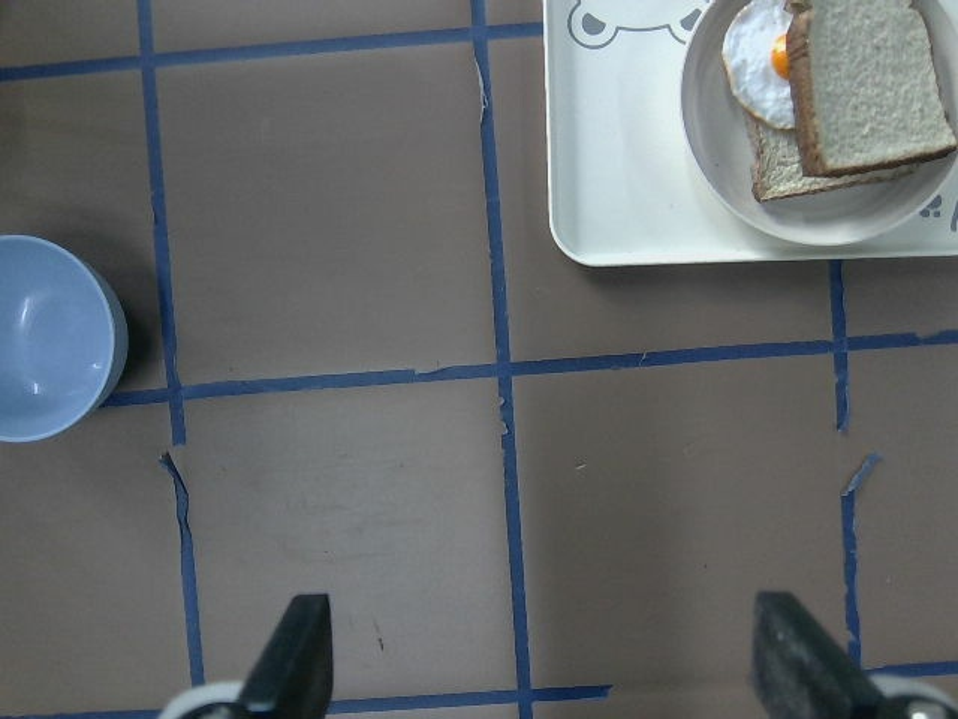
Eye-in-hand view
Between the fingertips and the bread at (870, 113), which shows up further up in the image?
the bread at (870, 113)
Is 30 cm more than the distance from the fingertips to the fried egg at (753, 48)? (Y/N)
N
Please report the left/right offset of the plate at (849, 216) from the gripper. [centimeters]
24.4 cm right
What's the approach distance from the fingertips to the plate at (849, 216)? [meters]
0.338 m
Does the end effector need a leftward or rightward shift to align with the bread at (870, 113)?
right
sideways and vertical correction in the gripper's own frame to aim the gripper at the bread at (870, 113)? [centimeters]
23.9 cm right, then 18.8 cm up
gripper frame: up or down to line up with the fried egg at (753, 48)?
up
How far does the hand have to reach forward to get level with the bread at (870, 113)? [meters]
0.308 m
